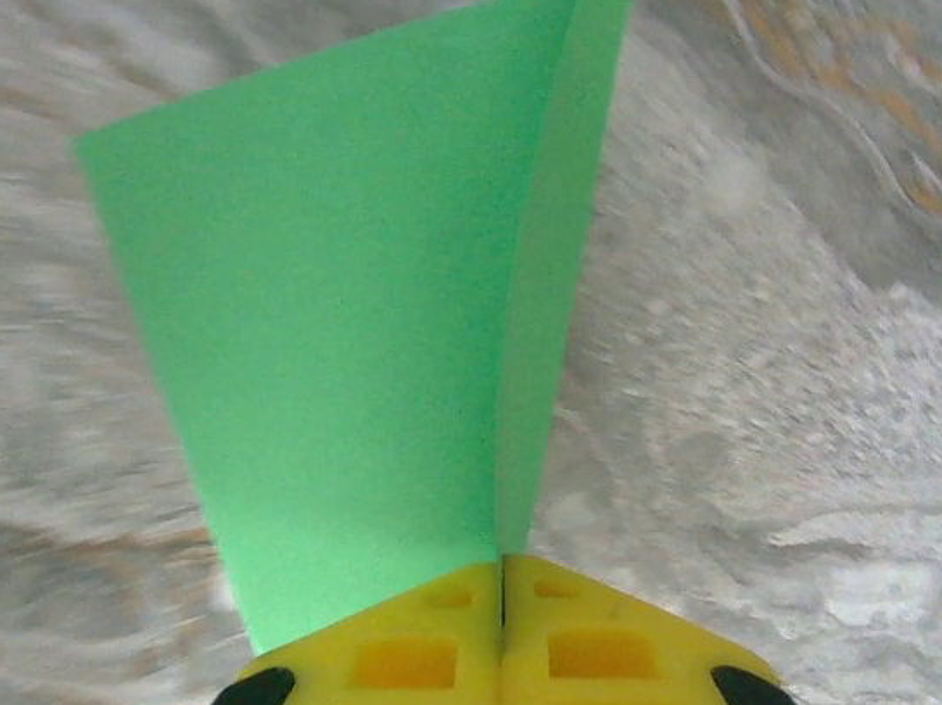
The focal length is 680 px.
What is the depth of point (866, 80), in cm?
12.6
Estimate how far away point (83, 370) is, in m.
0.139
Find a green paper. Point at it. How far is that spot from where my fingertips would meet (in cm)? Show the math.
Where the fingertips would meet: pixel (502, 595), depth ~ 9.3 cm
Green paper: pixel (344, 230), depth ~ 13.3 cm
Forward = object depth - fingertip depth = 13.3 - 9.3 = 4.0 cm
Right of the fingertips ~ -3.1 cm
Down from the fingertips ~ -5.7 cm
Total distance = sqrt(forward**2 + right**2 + down**2) = sqrt(4.0**2 + (-3.1)**2 + (-5.7)**2) = 7.6 cm
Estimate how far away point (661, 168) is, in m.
0.129
